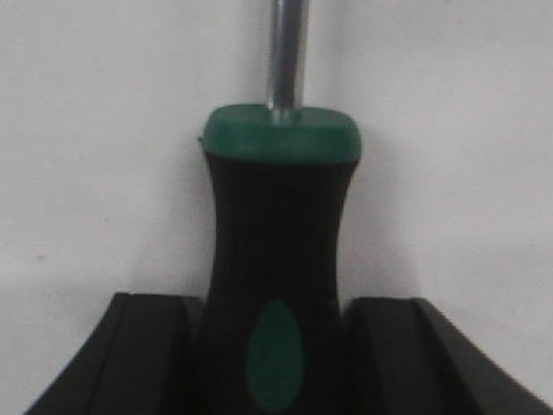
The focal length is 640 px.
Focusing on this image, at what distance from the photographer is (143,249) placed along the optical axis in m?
0.120

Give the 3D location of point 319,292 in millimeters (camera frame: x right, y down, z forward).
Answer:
(7, 13, 100)

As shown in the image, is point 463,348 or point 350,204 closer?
point 463,348

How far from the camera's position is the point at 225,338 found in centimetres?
9.8

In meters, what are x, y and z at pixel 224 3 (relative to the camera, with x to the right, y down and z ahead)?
(-0.009, -0.035, 0.107)

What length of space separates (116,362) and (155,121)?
1.73 inches

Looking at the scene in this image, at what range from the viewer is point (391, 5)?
10.9cm

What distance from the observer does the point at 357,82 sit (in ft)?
0.367

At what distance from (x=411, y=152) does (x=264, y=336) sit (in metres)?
0.043

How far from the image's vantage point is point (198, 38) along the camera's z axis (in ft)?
0.359

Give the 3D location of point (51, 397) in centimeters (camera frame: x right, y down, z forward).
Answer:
(-2.8, 2.3, 8.1)

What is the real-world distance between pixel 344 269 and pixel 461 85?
3.9cm

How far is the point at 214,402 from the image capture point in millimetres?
98

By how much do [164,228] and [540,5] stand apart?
0.077 metres

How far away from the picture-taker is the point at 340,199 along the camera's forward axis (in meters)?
0.099

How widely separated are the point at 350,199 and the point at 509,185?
30 mm

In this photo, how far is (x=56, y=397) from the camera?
8.1 cm

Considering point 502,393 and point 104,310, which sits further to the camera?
point 104,310

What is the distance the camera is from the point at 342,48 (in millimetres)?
110

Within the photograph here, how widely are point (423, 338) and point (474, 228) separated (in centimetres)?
3.1

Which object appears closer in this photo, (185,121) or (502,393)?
(502,393)
